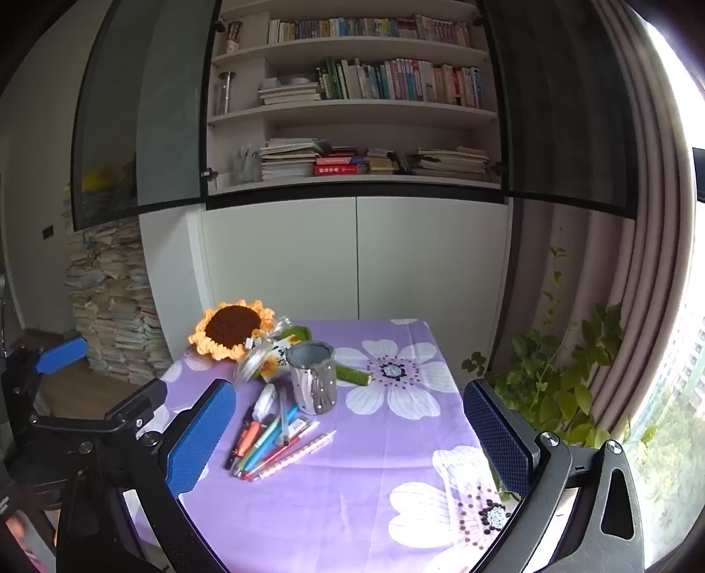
Compute the depth of pixel <360, 324> in camera coordinates.
~685 millimetres
Compute the depth of pixel <139, 369> in camera coordinates.
~1082 millimetres
Compute the depth of pixel <284, 280> in camera coordinates.
~878 millimetres
Compute the depth of pixel <526, 262> in camera coordinates.
~811 millimetres
Compute the depth of pixel <441, 243> in camera coordinates.
~827 millimetres
Compute the depth of pixel <237, 358> in camera coordinates.
~509 millimetres
Give me the range from the camera to pixel <172, 280>.
~809 millimetres
